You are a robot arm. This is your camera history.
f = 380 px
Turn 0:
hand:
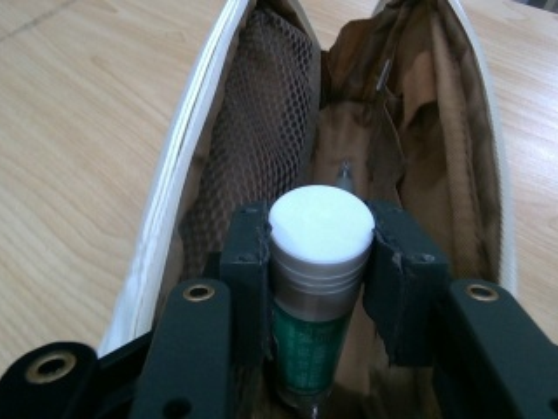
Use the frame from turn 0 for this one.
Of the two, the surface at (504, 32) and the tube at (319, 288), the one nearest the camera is the tube at (319, 288).
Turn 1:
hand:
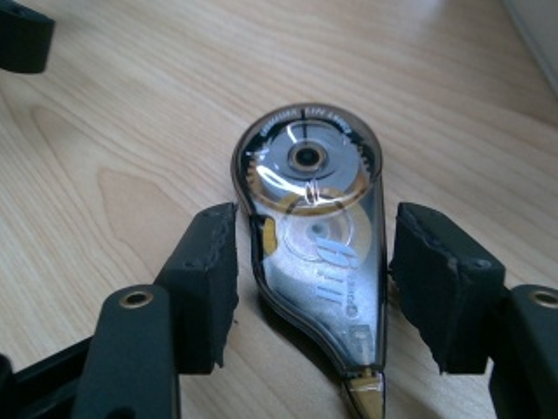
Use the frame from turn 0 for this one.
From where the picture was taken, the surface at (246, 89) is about 15.3 centimetres away.
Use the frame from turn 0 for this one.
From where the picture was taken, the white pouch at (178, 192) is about 10.4 centimetres away.
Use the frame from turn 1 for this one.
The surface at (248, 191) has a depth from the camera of 11.9 centimetres.
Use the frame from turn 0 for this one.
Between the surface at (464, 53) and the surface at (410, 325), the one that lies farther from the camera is the surface at (464, 53).
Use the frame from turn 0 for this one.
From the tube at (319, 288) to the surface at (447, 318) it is 2.8 centimetres.
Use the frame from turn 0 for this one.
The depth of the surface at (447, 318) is 6.9 centimetres.
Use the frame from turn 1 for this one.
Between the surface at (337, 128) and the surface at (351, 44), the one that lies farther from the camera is the surface at (351, 44).
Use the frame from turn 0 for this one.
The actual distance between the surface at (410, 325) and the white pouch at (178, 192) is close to 6.7 centimetres.
